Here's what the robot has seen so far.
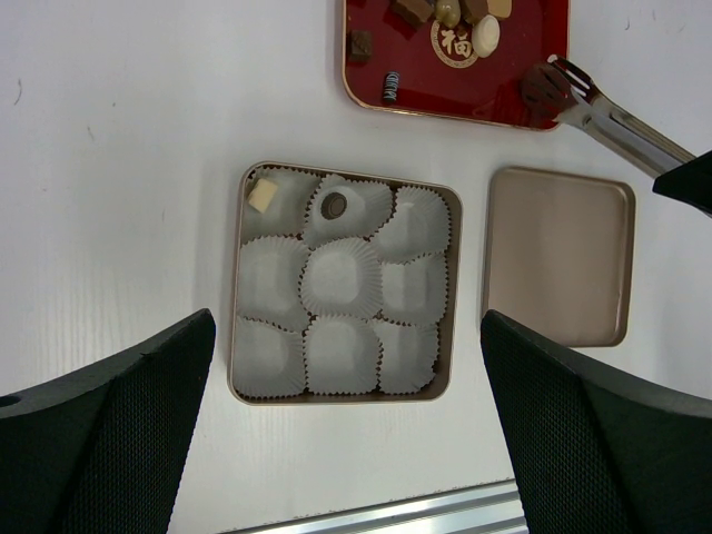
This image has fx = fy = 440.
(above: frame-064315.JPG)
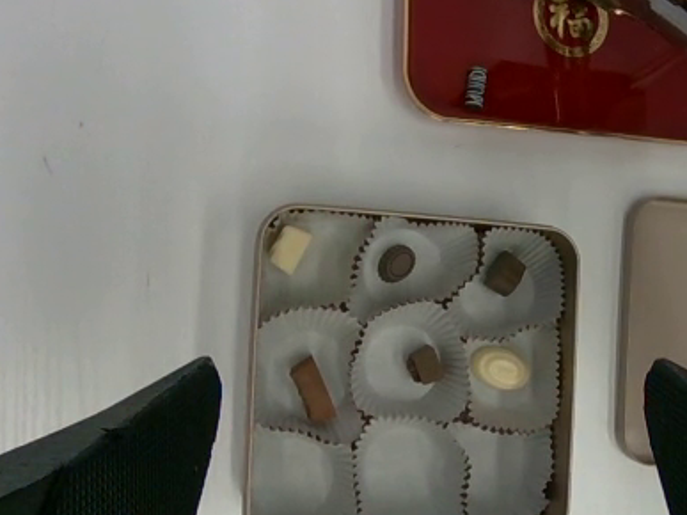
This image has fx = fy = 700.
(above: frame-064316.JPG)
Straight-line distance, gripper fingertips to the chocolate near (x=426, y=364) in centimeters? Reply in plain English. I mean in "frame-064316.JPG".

The Euclidean distance from the gripper fingertips to the chocolate near (x=426, y=364) is 26.5 cm.

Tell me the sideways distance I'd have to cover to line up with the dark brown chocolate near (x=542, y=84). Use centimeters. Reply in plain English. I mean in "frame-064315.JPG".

To be in line with the dark brown chocolate near (x=542, y=84), the fingertips should slide 18.2 cm right.

